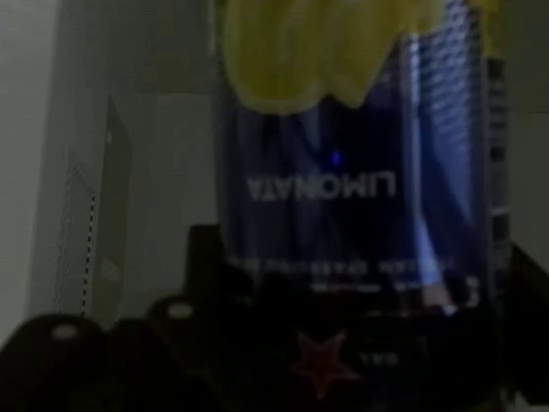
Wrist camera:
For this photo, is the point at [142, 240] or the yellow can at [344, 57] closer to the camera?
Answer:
yellow can at [344, 57]
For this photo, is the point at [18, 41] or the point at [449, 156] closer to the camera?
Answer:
point at [449, 156]
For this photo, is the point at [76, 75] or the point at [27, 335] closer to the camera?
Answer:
point at [27, 335]
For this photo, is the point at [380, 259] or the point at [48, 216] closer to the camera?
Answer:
point at [380, 259]
